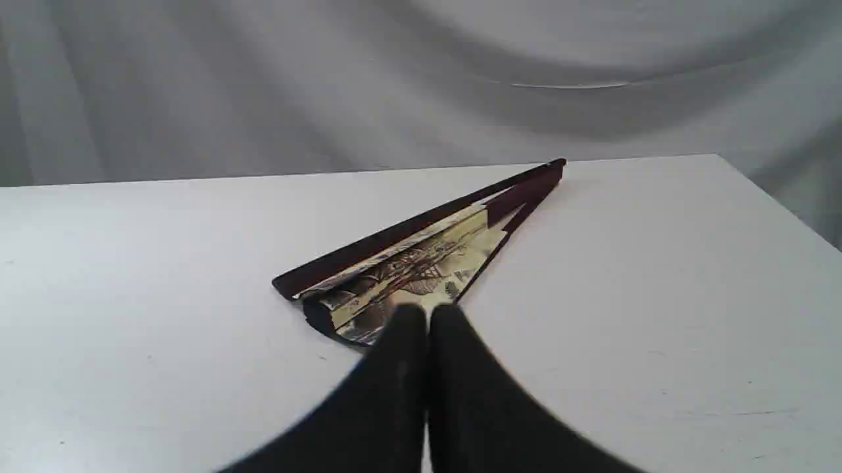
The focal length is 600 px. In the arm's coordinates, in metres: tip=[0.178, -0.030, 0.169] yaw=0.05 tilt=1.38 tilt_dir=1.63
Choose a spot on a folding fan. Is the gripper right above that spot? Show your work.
Folding fan: at (421, 263)
Where the gripper would land: below the picture
Error right in the picture ≈ -0.011 m
Error up in the picture ≈ 0.308 m
Picture right, in the arm's axes = (cos(yaw), sin(yaw)) = (cos(0.05), sin(0.05)) = (0.999, 0.050)
Picture up, in the arm's axes = (-sin(yaw), cos(yaw)) = (-0.050, 0.999)
Move = error right · picture right + error up · picture up = -0.011 · (0.999, 0.050) + 0.308 · (-0.050, 0.999) = (-0.026, 0.307) m
New position = tip + move = (0.178, -0.030) + (-0.026, 0.307) = (0.152, 0.277) m
Distance to move = √((-0.026)² + 0.307²) = 0.308 m
Lined up (within 0.02 m)? 0.308 ≥ 0.02, so no
